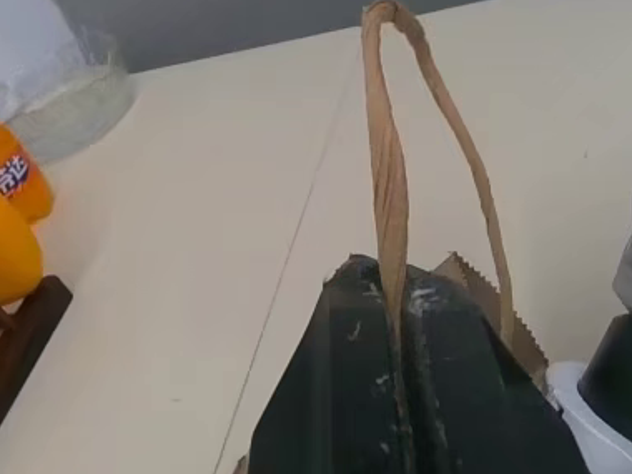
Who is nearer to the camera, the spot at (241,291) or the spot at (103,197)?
The spot at (241,291)
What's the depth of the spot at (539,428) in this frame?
6.2 centimetres
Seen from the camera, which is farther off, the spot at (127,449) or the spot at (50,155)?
The spot at (50,155)
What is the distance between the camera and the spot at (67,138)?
63.1 centimetres
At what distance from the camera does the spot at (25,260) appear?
41.5 centimetres
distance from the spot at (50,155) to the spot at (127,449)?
37.3 centimetres
